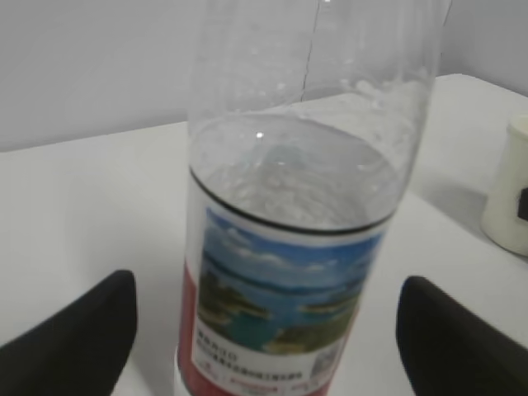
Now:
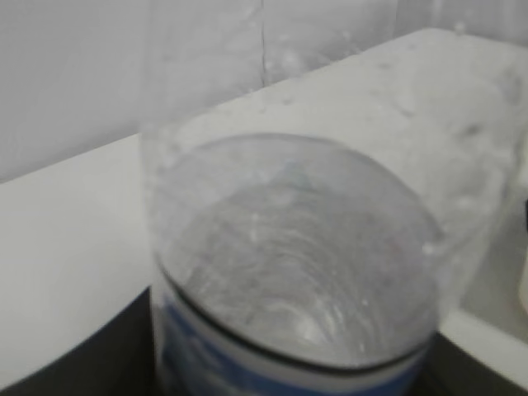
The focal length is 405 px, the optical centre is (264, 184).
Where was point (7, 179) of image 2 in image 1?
[72, 141]
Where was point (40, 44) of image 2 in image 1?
[125, 30]
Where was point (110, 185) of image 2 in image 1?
[162, 160]
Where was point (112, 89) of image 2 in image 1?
[173, 79]
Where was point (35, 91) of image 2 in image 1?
[112, 70]
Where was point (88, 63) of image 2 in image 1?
[159, 54]
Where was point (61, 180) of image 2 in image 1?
[119, 149]
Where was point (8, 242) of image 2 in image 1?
[75, 191]
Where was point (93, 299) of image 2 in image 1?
[146, 246]
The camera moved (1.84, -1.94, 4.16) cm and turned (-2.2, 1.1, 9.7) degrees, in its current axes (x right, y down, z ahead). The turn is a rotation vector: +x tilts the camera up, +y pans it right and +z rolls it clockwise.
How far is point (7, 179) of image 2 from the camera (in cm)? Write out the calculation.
In image 1: (72, 141)
Lens distortion: small
Corrected for the turn = (72, 141) rotated by (2.2, -1.1, -9.7) degrees = (56, 159)
Parallax in x = 56 - 7 = 49 px
Pixels from centre = 56 - 264 = -208 px
Depth = (focal length * move right - pixels from centre * move ahead) / parallax = (405 * 1.84 - (-208) * 4.16) / 49 = (745.2 - (-865.28)) / 49 = 1610.48 / 49 = 32.9 cm
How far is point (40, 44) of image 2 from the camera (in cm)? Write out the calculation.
In image 1: (125, 30)
Lens distortion: small
Corrected for the turn = (125, 30) rotated by (2.2, -1.1, -9.7) degrees = (88, 38)
Parallax in x = 88 - 40 = 48 px
Pixels from centre = 88 - 264 = -176 px
Depth = (focal length * move right - pixels from centre * move ahead) / parallax = (405 * 1.84 - (-176) * 4.16) / 48 = (745.2 - (-732.16)) / 48 = 1477.36 / 48 = 30.8 cm
